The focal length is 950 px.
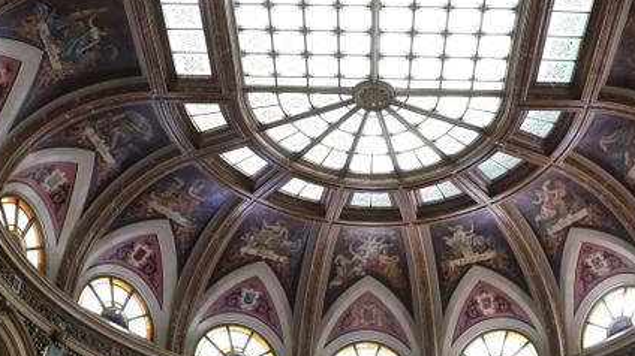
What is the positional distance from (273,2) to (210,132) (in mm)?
4414

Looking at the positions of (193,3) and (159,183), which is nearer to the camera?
(193,3)

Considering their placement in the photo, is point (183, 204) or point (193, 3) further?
point (183, 204)

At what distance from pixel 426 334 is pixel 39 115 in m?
12.2

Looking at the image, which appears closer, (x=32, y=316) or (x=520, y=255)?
(x=32, y=316)

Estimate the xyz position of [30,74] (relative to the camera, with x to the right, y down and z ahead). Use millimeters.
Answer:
(-6166, -2232, 20926)

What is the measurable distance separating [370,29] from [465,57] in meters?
2.41

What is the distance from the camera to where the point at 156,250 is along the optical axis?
25735mm

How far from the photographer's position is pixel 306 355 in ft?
86.8

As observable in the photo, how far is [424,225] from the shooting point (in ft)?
88.1

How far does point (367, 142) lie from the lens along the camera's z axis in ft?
83.0

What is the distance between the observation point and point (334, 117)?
80.5 feet

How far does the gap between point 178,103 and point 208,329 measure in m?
6.86

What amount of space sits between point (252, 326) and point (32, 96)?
936 cm

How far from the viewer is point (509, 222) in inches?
1025

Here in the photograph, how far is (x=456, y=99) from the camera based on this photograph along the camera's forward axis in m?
23.7

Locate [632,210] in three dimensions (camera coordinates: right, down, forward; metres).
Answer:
(8.05, 0.82, 23.68)

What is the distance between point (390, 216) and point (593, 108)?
6.99 meters

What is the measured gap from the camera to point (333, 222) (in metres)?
26.9

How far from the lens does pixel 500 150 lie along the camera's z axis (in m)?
24.5

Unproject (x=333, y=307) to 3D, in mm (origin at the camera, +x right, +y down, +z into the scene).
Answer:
(466, 3774, 27407)
